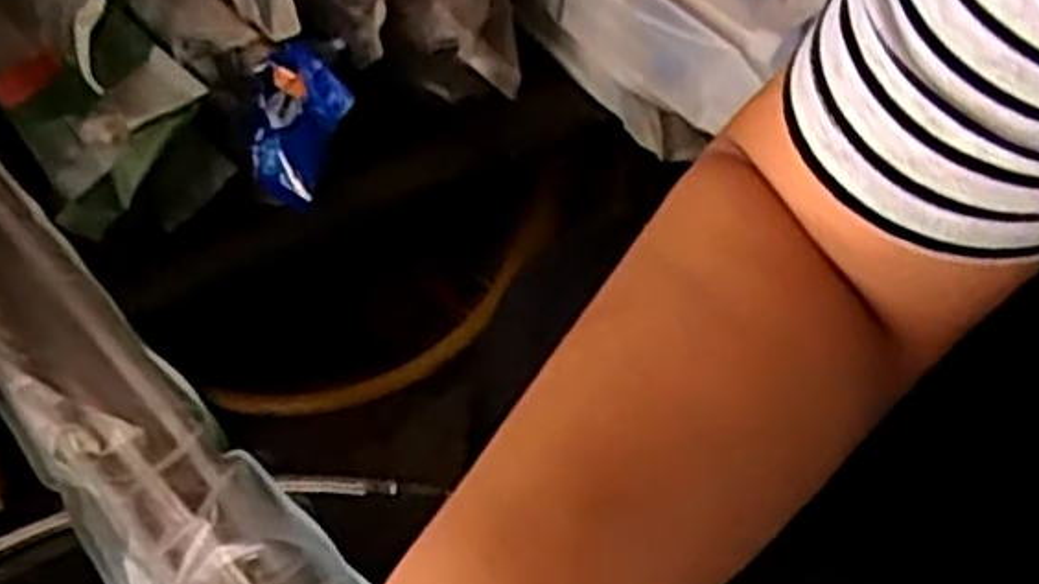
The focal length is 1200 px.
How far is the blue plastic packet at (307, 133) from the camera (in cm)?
52.6
